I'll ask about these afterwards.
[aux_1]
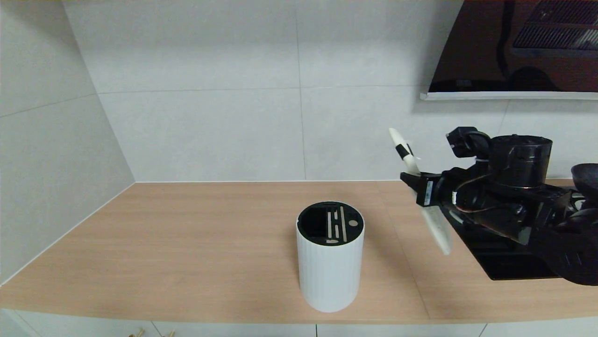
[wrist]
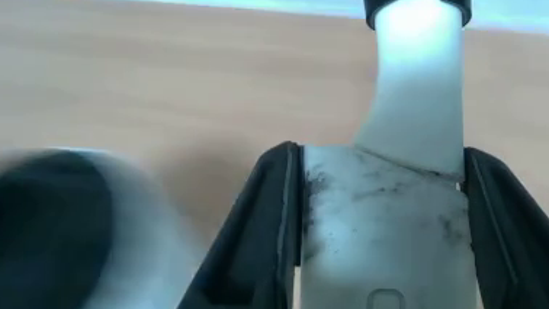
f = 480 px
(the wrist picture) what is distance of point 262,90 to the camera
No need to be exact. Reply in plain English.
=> 66 cm, roughly.
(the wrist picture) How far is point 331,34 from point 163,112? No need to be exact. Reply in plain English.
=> Straight line: 26 cm.
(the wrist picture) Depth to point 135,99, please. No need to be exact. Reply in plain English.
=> About 71 cm.
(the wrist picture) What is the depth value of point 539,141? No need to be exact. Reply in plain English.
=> Maybe 48 cm.
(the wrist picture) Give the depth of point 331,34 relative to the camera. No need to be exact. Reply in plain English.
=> 67 cm.
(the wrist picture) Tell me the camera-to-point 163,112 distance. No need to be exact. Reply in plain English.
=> Close to 68 cm.
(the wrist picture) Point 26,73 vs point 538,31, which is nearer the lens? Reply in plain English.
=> Point 538,31 sits closer.
